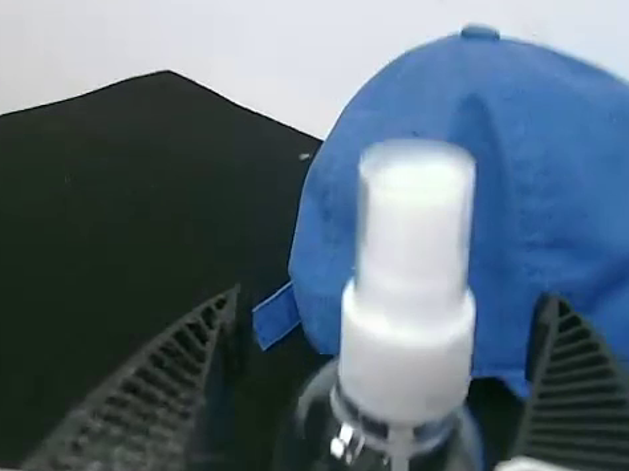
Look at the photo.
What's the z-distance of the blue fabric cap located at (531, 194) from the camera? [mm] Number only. 213
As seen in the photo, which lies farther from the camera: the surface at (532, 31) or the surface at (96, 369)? surface at (532, 31)
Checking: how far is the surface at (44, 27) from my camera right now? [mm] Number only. 608
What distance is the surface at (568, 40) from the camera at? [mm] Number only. 356
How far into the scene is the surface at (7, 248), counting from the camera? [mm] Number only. 302
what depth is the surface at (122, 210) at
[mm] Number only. 334
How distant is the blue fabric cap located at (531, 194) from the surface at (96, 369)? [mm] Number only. 179
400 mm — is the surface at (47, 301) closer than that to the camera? yep
